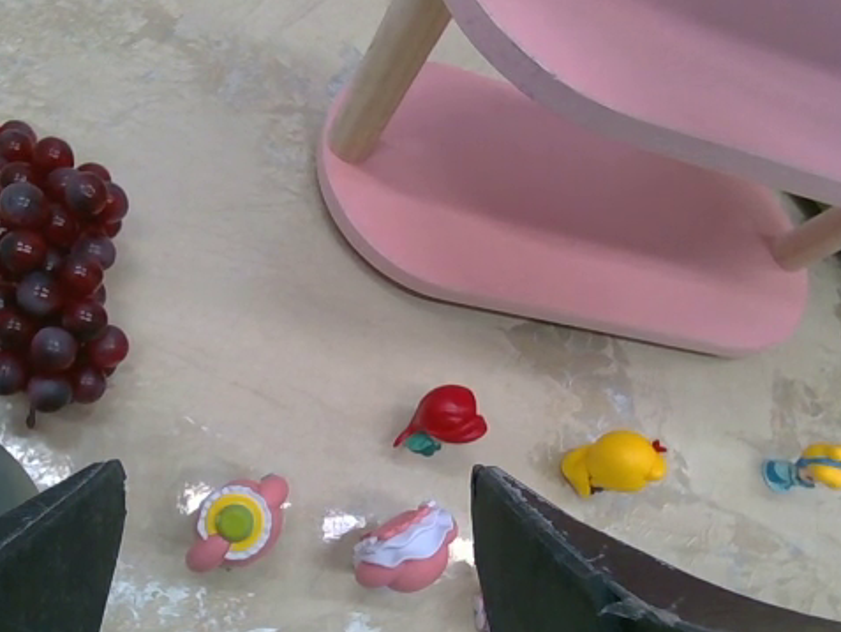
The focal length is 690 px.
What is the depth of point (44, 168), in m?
0.340
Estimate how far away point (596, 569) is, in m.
0.091
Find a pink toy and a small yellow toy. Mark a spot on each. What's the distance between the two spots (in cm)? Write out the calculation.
Pink toy: pixel (401, 556), depth ≈ 32.8 cm
Small yellow toy: pixel (621, 463), depth ≈ 39.6 cm
Difference in the image plane ≈ 13.9 cm
Depth difference = 39.6 - 32.8 = 6.8 cm
Straight-line distance = √(difference in the image plane² + depth difference²) = √(13.9² + 6.8²) = 15.5 cm
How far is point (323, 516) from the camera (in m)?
0.381
